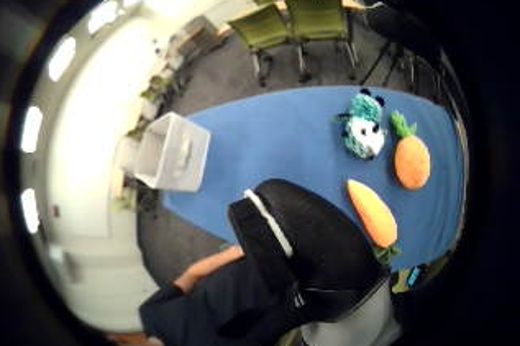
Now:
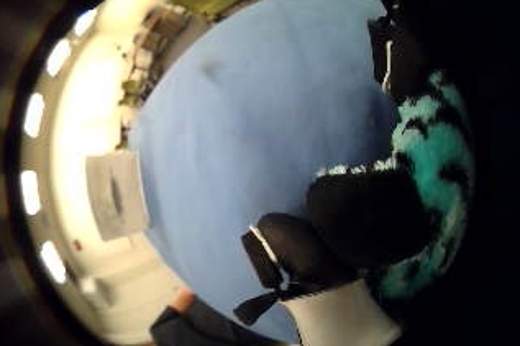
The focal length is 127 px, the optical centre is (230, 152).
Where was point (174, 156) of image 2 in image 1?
[271, 132]
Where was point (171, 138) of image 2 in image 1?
[269, 124]
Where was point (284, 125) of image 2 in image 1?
[325, 125]
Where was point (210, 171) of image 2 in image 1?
[297, 137]
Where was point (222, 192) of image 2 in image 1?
[302, 144]
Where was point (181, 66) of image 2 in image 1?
[278, 93]
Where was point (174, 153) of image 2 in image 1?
[272, 131]
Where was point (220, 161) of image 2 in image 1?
[303, 133]
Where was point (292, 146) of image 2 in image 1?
[327, 130]
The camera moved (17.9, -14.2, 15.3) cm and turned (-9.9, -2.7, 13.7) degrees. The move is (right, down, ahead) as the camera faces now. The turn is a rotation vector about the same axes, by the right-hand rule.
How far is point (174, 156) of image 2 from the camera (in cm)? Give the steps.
Match in image 1: (271, 132)
Lens distortion: small
Without the rotation = (271, 132) rotated by (9.9, 2.7, -13.7) degrees = (271, 98)
Disparity in x = 271 - 174 = 97 px
Pixels from centre = 271 - 230 = 41 px
Depth = (focal length * move right - pixels from centre * move ahead) / disparity = (127 * 17.9 - 41 * 15.3) / 97 = (2273.3 - 627.3) / 97 = 1646 / 97 = 17.0 cm
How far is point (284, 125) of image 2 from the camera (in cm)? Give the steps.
Match in image 1: (325, 125)
Lens distortion: too large to triangulate
Depth by eye ~ 7.2 cm
